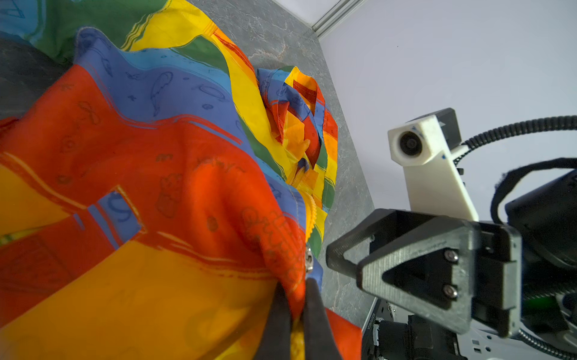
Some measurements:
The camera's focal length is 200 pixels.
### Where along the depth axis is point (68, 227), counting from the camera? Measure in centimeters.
Depth: 9.8 cm.

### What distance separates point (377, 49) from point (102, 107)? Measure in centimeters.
My estimate is 69.5 cm.

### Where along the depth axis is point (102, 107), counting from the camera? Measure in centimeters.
Close to 12.5 cm.

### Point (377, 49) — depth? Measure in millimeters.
Close to 612 mm.

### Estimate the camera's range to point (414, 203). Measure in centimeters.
Close to 15.7 cm.

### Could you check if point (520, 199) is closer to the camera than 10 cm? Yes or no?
no

